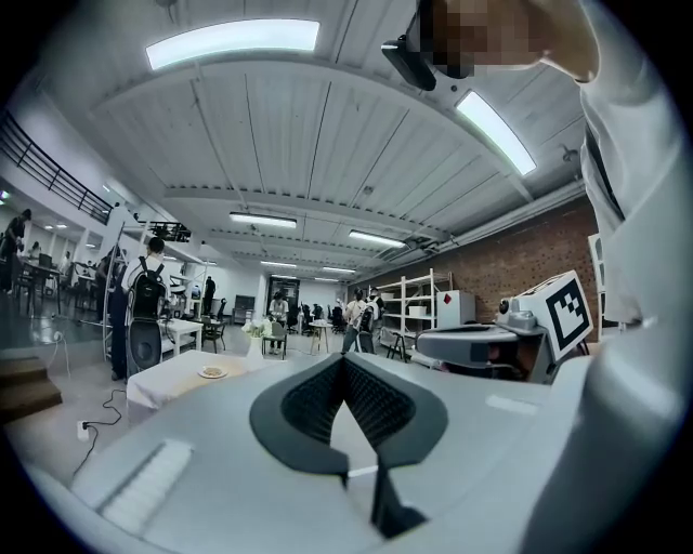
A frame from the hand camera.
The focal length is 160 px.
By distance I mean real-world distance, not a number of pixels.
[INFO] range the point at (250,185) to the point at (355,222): 2.10 metres
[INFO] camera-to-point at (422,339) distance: 0.15 metres
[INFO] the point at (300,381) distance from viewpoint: 0.07 metres
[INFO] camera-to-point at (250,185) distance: 2.21 metres
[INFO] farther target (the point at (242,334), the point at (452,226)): the point at (242,334)
